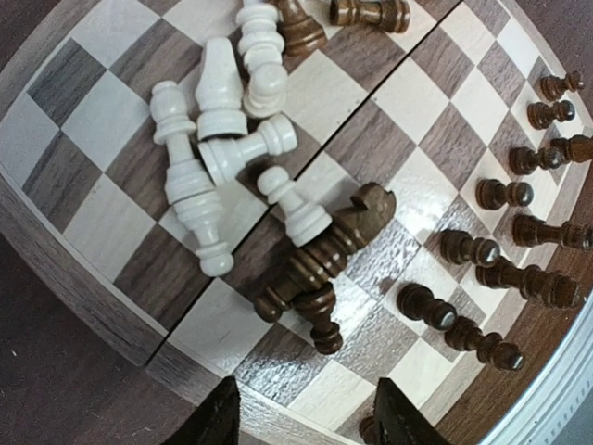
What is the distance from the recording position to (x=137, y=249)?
0.105 m

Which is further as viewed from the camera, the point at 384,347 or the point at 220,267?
the point at 384,347

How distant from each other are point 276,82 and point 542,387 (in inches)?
11.84

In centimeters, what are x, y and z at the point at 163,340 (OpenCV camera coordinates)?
(-5.5, 4.3, 10.9)

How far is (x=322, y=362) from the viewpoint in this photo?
0.123 metres

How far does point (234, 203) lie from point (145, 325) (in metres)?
0.059

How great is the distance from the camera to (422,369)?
13.4 centimetres

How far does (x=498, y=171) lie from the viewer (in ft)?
0.439

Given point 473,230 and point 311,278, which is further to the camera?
point 473,230

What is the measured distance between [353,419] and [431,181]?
11.5cm

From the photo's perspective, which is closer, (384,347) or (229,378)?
(229,378)

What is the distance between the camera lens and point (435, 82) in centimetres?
12.3

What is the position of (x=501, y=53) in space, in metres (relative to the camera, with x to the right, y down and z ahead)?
(0.109, -0.099, 0.130)

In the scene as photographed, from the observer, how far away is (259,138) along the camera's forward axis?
0.100m

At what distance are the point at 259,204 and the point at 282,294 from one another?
0.109 ft

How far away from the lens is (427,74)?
122 mm

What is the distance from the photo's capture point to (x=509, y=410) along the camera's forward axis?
0.613 feet
